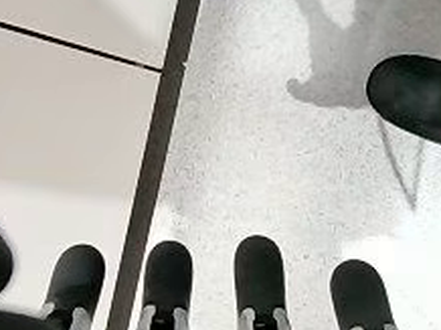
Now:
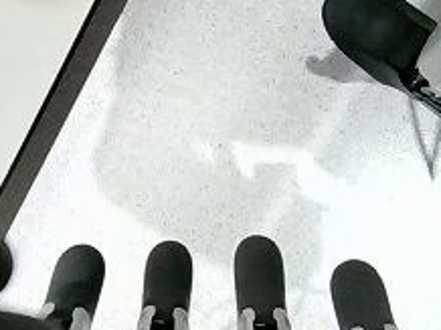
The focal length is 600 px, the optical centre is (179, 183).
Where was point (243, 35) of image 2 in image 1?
[294, 140]
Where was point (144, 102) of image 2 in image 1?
[214, 232]
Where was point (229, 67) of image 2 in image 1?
[290, 175]
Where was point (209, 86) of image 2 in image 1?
[275, 198]
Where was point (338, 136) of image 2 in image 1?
[425, 213]
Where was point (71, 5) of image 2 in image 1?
[123, 163]
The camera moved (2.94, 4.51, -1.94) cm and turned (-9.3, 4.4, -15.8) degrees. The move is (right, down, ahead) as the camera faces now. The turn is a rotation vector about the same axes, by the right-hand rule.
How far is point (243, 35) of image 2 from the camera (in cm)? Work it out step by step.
Same point in image 1: (294, 140)
Lens distortion: small
Without the rotation = (294, 140) rotated by (9.3, -4.4, 15.8) degrees = (270, 70)
Disparity in y = 70 - 35 = 35 px
Pixels from centre = 70 - 183 = -113 px
Depth = (focal length * move down - pixels from centre * move ahead) / disparity = (600 * 4.51 - (-113) * (-1.94)) / 35 = (2706 - 219.22) / 35 = 2486.78 / 35 = 71.1 cm
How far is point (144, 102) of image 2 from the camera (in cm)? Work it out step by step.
Same point in image 1: (214, 232)
Lens distortion: small
Without the rotation = (214, 232) rotated by (9.3, -4.4, 15.8) degrees = (167, 137)
Disparity in y = 137 - 102 = 35 px
Pixels from centre = 137 - 183 = -46 px
Depth = (focal length * move down - pixels from centre * move ahead) / disparity = (600 * 4.51 - (-46) * (-1.94)) / 35 = (2706 - 89.24) / 35 = 2616.76 / 35 = 74.8 cm
